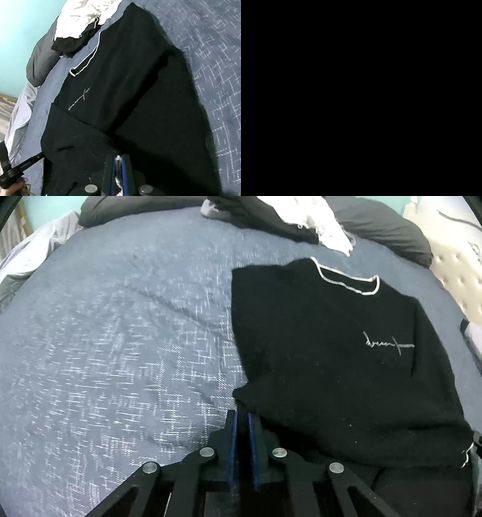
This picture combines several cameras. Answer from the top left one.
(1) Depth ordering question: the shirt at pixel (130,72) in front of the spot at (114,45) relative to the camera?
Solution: yes
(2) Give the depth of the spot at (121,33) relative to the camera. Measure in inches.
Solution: 11.2in
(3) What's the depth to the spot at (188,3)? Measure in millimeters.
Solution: 198mm
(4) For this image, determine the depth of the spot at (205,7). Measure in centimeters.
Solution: 16.7cm
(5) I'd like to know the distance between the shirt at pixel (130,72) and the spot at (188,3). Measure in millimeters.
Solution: 155mm
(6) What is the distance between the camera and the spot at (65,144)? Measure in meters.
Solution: 0.300m
